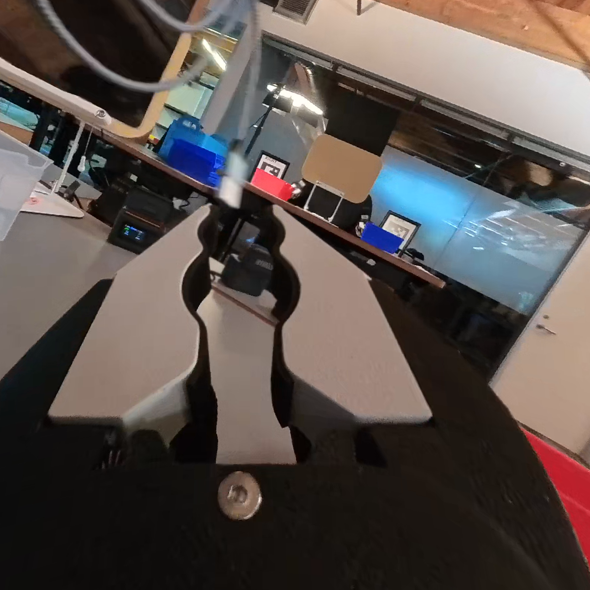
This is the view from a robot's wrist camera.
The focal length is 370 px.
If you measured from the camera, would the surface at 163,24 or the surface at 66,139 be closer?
the surface at 163,24

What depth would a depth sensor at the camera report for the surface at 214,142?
220 cm

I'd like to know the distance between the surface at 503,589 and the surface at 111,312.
8 cm

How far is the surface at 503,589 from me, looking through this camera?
5 cm

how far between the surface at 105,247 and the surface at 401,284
150 cm

